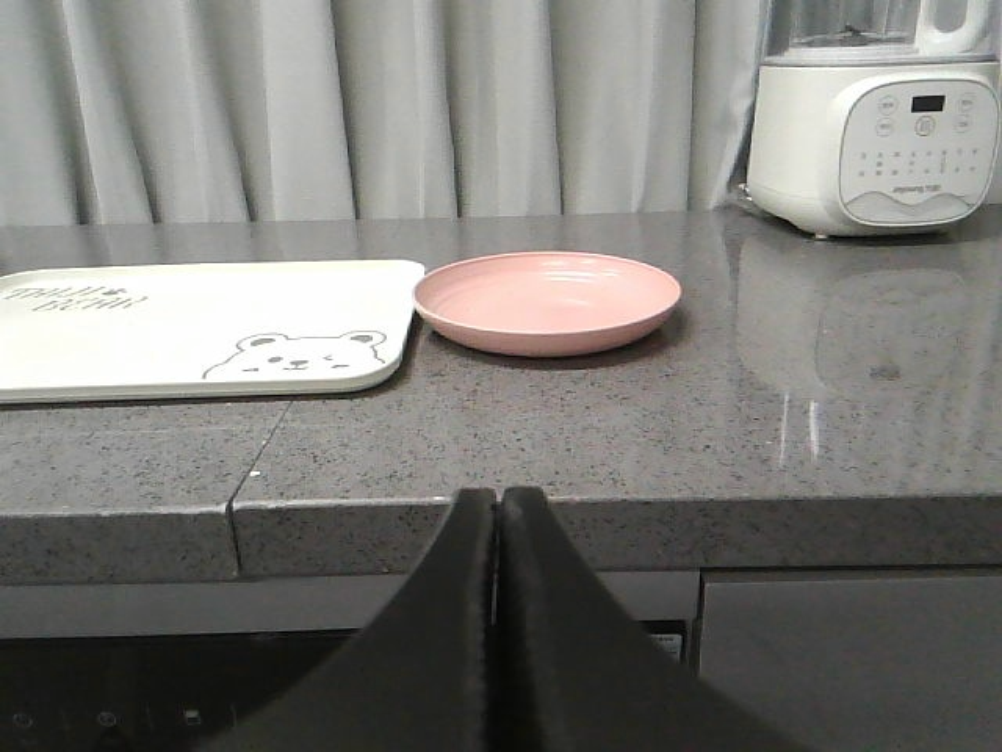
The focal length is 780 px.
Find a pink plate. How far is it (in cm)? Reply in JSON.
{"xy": [540, 304], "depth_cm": 60.3}
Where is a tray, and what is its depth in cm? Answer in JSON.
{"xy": [287, 328], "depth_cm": 57.2}
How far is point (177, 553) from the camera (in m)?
0.37
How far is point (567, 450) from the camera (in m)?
0.40
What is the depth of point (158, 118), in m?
0.94
